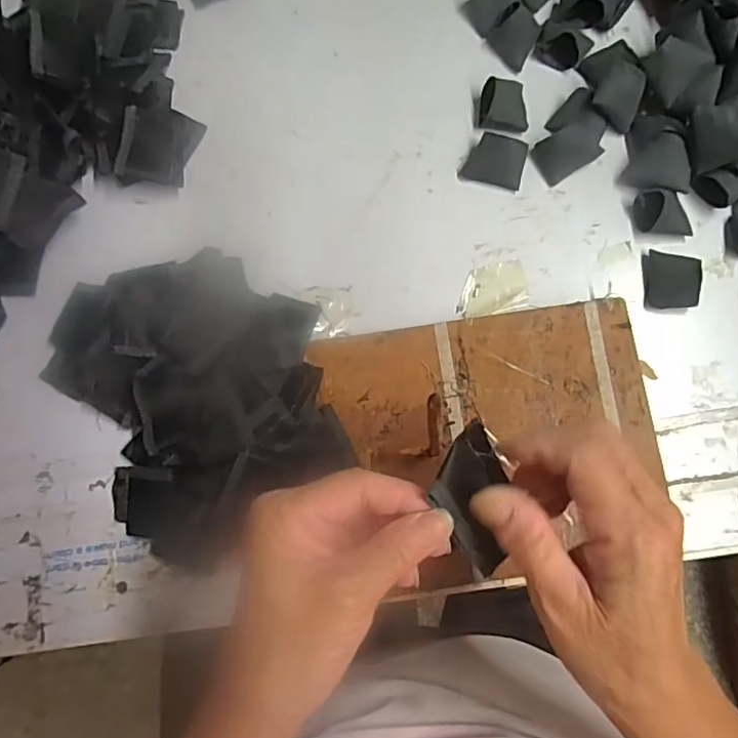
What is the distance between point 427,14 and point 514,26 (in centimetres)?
7.6

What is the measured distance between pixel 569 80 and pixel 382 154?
0.537 feet

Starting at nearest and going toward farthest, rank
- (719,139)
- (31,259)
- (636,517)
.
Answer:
1. (636,517)
2. (719,139)
3. (31,259)

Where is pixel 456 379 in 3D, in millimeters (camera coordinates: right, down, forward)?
(63, 7, 408)

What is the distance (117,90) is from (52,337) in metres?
0.189

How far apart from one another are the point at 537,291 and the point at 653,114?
175 mm

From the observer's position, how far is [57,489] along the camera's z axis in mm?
430

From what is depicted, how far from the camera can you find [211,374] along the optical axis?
1.282 feet

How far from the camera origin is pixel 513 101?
446mm

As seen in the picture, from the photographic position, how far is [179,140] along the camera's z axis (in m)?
0.456

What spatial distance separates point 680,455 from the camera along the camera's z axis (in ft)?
1.303

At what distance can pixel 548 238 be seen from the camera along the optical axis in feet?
1.426

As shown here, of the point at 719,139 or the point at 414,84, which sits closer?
the point at 719,139

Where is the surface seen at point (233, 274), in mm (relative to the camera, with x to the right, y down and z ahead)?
(-98, -70, 435)

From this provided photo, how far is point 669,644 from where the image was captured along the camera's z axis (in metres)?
0.211

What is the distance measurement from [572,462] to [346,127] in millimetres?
349

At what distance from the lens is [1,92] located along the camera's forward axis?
430 millimetres

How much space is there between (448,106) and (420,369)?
220mm

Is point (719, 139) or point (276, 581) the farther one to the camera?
point (719, 139)

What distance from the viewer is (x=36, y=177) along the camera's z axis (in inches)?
17.44

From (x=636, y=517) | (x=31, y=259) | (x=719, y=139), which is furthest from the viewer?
(x=31, y=259)

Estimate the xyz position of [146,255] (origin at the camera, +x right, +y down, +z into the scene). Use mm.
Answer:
(-165, -85, 447)

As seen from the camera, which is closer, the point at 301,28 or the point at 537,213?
the point at 537,213
